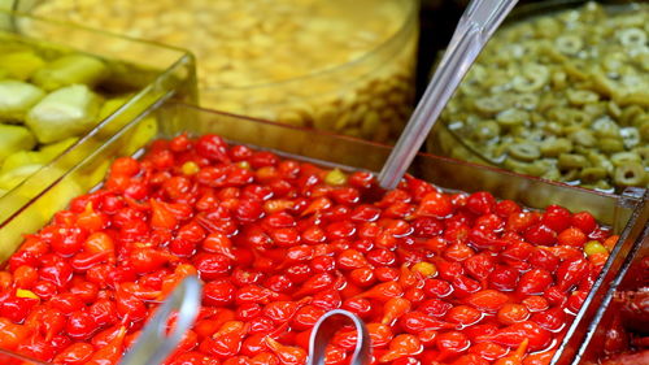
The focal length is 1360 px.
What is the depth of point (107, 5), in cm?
91.5
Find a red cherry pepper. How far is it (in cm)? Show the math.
Pixel: (519, 335)
Opposite edges: (477, 338), (549, 335)
Apparent span = √((549 − 477)² + (338 − 335)²) = 72 px
Actual span ≈ 3.1 cm
Depth = focal length × actual span / apparent span = 1360 × 3.1 / 72 = 58.6 cm
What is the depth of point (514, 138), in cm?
80.5
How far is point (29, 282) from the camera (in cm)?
62.6
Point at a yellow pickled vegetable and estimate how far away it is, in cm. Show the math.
Pixel: (70, 72)
Opposite edges: (31, 78), (107, 68)
Apparent span = √((107 − 31)² + (78 − 68)²) = 77 px
Actual span ≈ 4.3 cm
Depth = focal length × actual span / apparent span = 1360 × 4.3 / 77 = 75.9 cm
